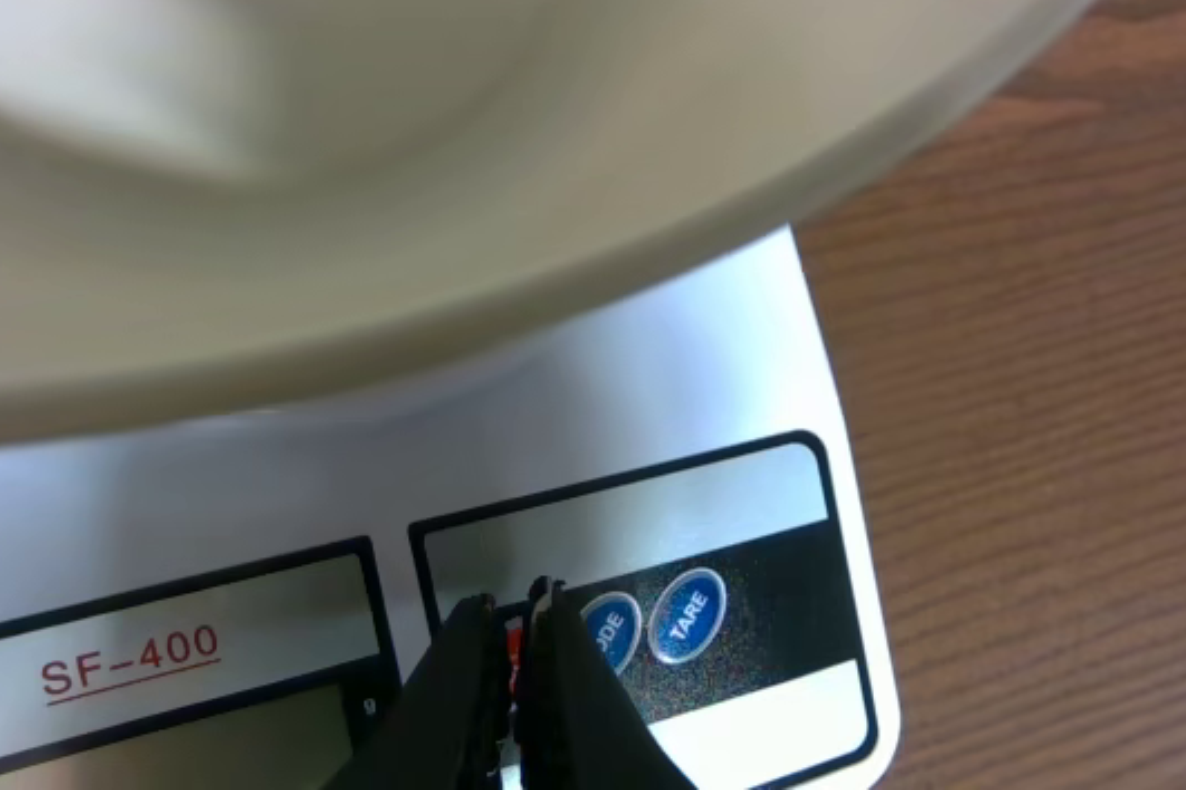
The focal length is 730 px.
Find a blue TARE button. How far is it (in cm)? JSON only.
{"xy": [686, 619], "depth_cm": 11.3}
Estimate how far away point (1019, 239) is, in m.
0.16
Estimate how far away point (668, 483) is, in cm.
11.4
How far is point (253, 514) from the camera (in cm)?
10.2
